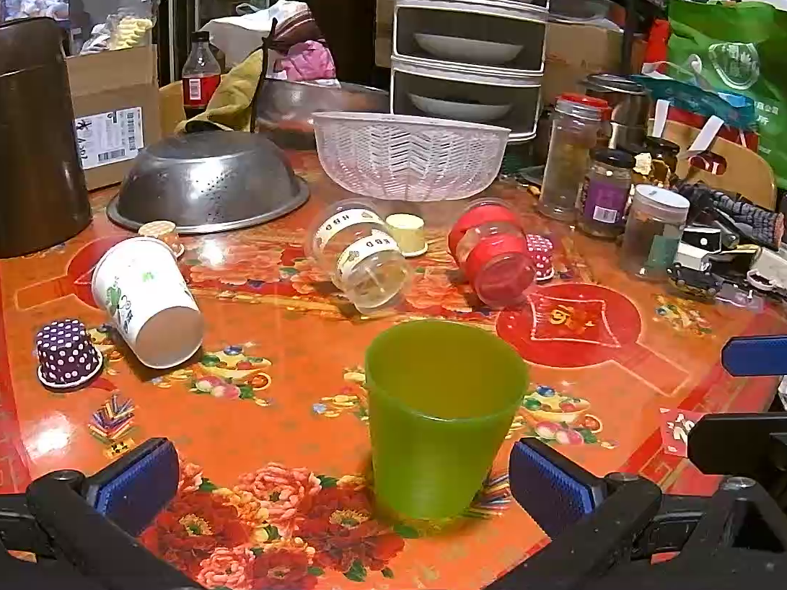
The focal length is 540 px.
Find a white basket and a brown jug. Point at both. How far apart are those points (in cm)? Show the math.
White basket: at (408, 156), depth: about 55.0 cm
Brown jug: at (11, 141), depth: about 47.5 cm
Difference across the image: about 42.6 cm
Depth difference = 55.0 - 47.5 = 7.5 cm
Total distance = sqrt(difference across the image^2 + depth difference^2) = sqrt(42.6^2 + 7.5^2) = 43.3 cm
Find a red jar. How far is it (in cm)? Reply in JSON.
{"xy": [491, 253], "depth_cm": 42.0}
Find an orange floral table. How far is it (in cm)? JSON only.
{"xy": [271, 329], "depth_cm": 41.6}
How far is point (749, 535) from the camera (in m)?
0.070
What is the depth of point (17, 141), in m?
0.479
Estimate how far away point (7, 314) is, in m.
0.424
